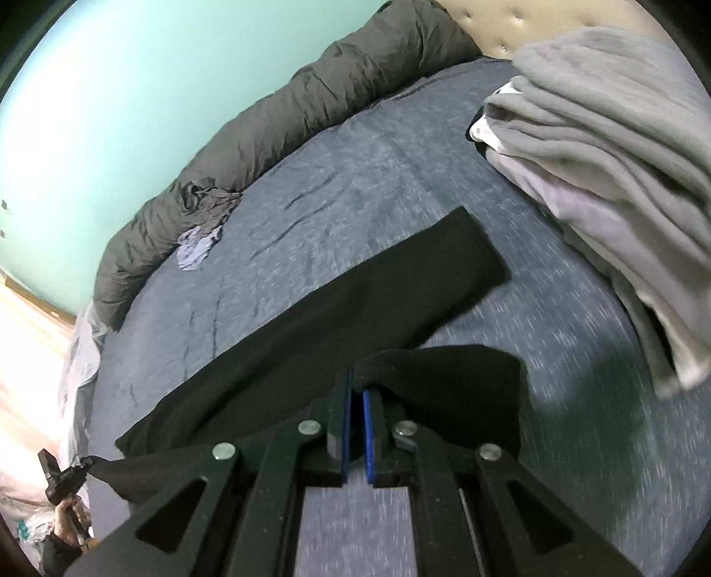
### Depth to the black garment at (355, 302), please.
around 30.7 cm

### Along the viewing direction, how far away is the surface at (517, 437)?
around 16.4 cm

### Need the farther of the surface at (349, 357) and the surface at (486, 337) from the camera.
the surface at (349, 357)

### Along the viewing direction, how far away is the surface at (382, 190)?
around 40.8 cm

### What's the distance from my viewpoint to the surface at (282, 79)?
around 73.4 cm

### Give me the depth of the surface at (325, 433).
around 7.8 cm

